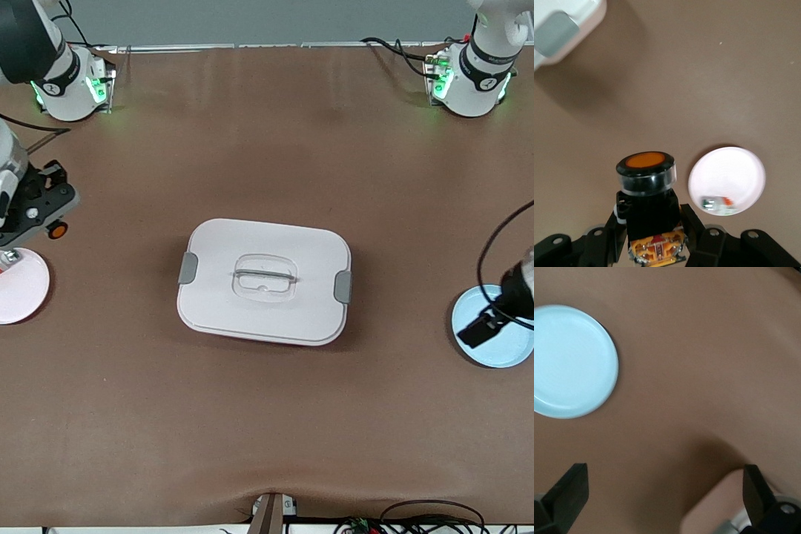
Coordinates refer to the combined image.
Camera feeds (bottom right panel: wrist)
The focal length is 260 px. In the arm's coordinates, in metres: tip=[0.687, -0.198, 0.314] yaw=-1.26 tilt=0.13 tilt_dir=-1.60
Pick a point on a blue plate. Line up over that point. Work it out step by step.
Blue plate: pixel (559, 361)
Spot straight below the gripper: (653, 390)
Offset right in the image: about -0.158 m
Offset up in the image: about 0.057 m
Image right, in the arm's axes = (cos(yaw), sin(yaw)) = (cos(-1.26), sin(-1.26)) = (0.306, -0.952)
Image up, in the arm's axes = (-sin(yaw), cos(yaw)) = (0.952, 0.306)
Move = offset right * image right + offset up * image up = -0.158 * (0.306, -0.952) + 0.057 * (0.952, 0.306) = (0.006, 0.168) m
New position = tip + move = (0.687, -0.198) + (0.006, 0.168) = (0.693, -0.030) m
Length of the move = sqrt(0.006^2 + 0.168^2) = 0.168 m
Already lined up (within 0.02 m)? 0.168 >= 0.02, so no
